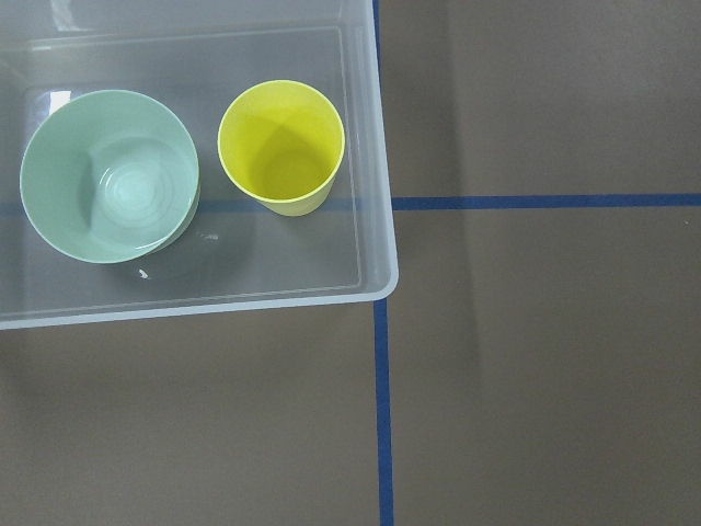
camera-to-spot at (677, 195) distance: 16 inches
the spot at (542, 381) z-depth: 15 inches
depth at the spot at (441, 320): 15 inches
